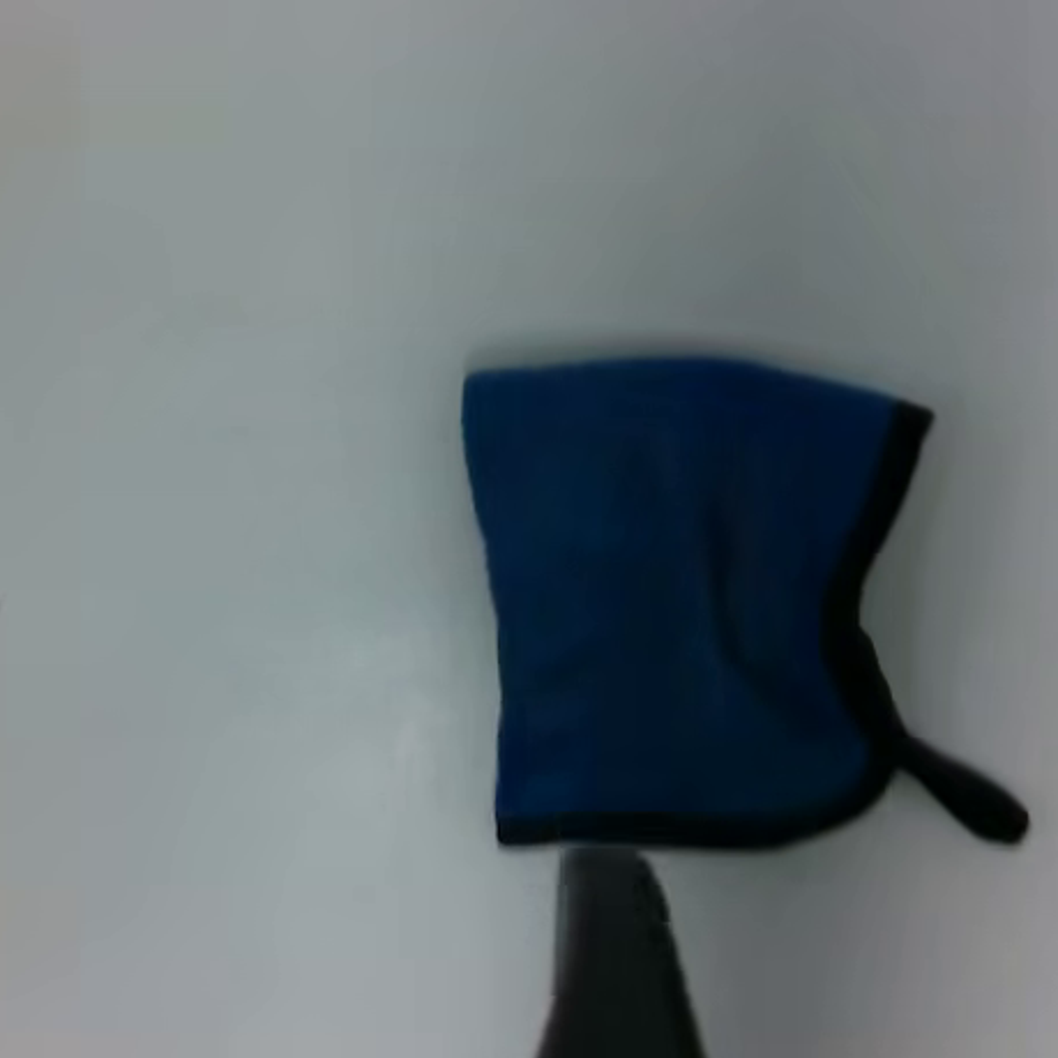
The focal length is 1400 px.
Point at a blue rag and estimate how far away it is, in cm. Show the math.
Pixel: (685, 512)
Endpoints: (723, 358), (763, 845)
Size in the image = √((763 − 723)² + (845 − 358)²) = 489 px
Real size ≈ 11.7 cm
Distance from the camera = focal length × real size / size in the image = 1400 × 11.7 / 489 = 33.5 cm
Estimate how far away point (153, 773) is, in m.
0.350
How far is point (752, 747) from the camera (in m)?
0.332
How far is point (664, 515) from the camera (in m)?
0.322
